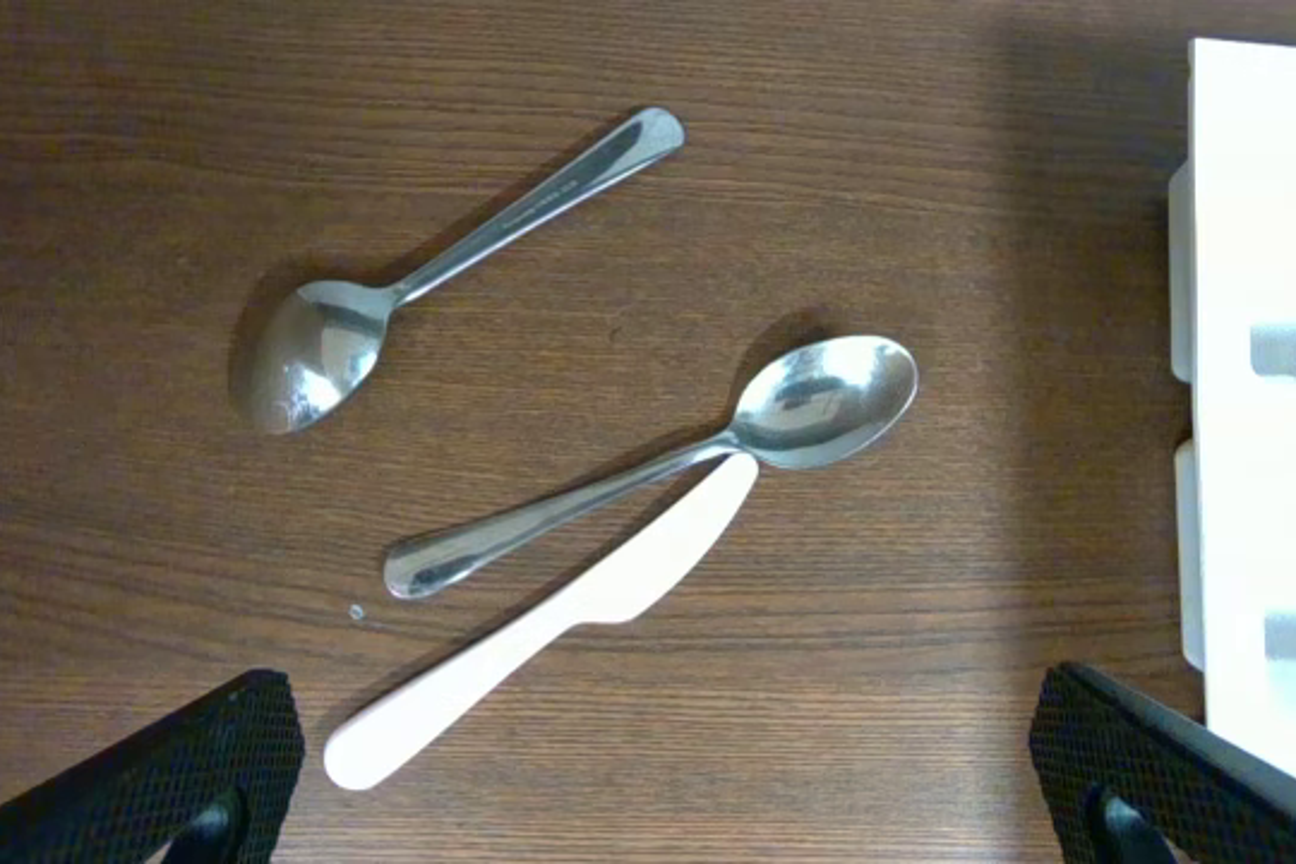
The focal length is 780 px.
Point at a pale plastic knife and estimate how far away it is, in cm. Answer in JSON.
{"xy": [394, 728], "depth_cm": 26.3}
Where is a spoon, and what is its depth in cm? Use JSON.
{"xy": [831, 392], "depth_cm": 27.8}
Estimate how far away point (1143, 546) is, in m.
0.282
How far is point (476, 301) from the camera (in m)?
0.282
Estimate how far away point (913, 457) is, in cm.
28.2
